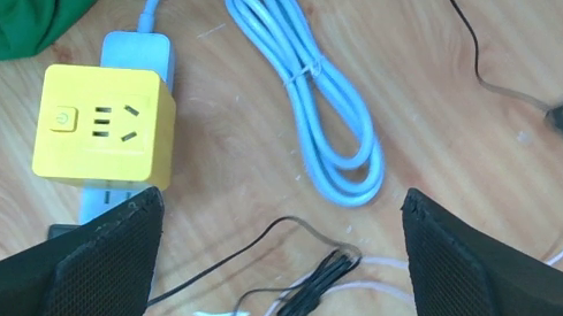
> If a conveyor moved the yellow cube socket sideways until it reached the gripper, would it carry the yellow cube socket right or left in the camera image?
Right.
> If the gripper sweeps from the far right of the camera view to the far left, does it pass the yellow cube socket before or after passing its current position?
After.
